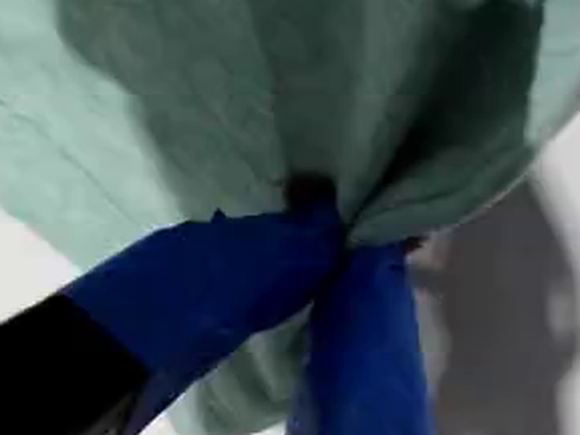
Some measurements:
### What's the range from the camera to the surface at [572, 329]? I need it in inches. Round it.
roughly 6 inches

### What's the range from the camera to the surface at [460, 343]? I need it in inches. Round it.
roughly 6 inches

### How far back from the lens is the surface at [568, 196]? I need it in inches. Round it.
roughly 5 inches

